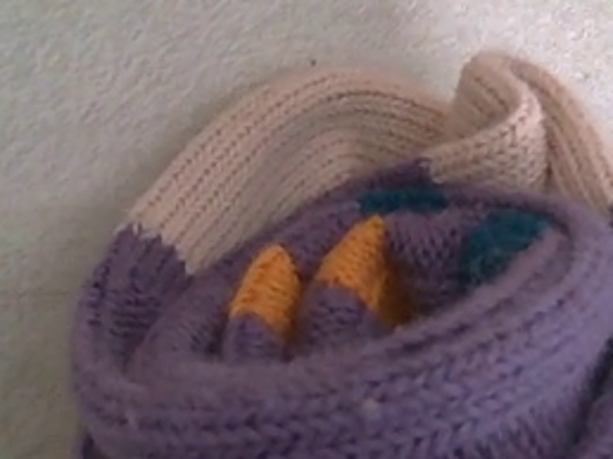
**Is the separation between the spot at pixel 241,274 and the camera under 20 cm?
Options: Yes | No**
Yes

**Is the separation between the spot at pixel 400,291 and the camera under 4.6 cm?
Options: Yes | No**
No

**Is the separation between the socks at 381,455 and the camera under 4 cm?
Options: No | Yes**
No

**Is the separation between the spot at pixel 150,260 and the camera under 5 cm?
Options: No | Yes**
No

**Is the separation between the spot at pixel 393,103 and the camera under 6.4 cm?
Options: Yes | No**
No

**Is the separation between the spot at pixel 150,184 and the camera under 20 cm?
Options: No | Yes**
Yes

